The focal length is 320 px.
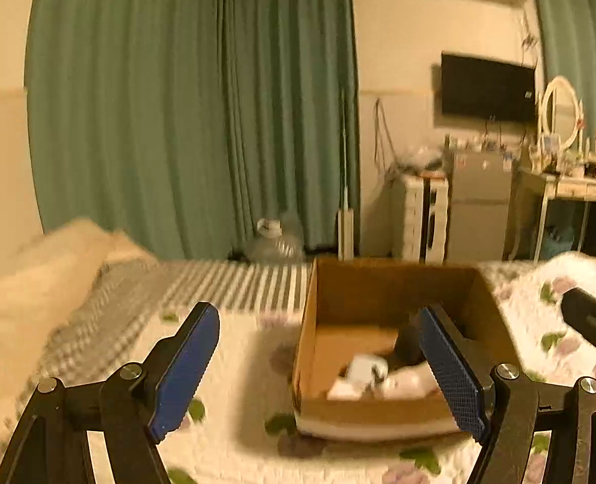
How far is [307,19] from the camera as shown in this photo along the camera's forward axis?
180.0 centimetres

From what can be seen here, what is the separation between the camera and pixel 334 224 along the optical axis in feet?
7.475

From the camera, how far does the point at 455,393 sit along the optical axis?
0.079 metres

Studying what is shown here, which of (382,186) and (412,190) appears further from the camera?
(382,186)

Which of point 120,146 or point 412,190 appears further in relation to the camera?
point 412,190

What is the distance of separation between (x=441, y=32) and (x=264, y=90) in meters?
1.311

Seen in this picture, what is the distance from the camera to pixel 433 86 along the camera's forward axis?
5.819ft

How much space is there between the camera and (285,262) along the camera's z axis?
1642mm

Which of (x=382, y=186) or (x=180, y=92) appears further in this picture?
(x=382, y=186)

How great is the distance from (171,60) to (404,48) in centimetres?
146.5

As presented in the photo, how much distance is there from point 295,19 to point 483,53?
1337 mm

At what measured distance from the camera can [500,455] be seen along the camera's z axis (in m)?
0.046

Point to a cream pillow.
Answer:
[45,273]

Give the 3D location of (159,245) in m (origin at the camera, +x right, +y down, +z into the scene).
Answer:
(-0.651, 0.022, 1.392)

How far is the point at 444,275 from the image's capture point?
1.198 feet

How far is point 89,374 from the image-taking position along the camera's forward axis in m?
0.301

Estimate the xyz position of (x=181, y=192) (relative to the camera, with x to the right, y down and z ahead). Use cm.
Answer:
(-61.6, -25.2, 158.1)

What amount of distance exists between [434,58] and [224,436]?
2.233 meters
